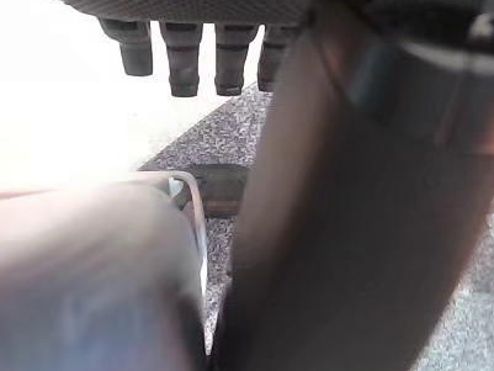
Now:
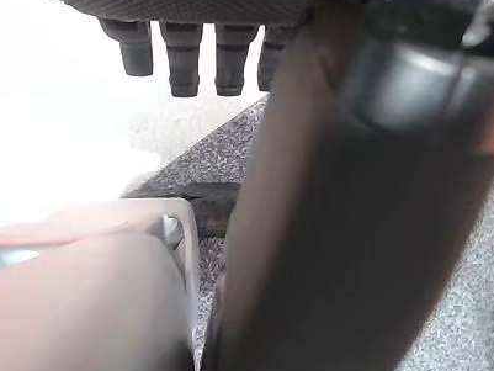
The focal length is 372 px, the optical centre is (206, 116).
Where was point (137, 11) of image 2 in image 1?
on the gripper
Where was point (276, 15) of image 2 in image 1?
on the gripper
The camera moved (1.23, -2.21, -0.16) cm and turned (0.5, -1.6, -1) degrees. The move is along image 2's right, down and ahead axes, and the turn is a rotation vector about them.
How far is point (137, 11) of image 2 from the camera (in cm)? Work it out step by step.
Same point in image 1: it moves with the camera, so can't triangulate
Depth ≈ 7.0 cm
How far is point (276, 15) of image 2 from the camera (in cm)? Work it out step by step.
Same point in image 1: it moves with the camera, so can't triangulate
Depth ≈ 6.8 cm
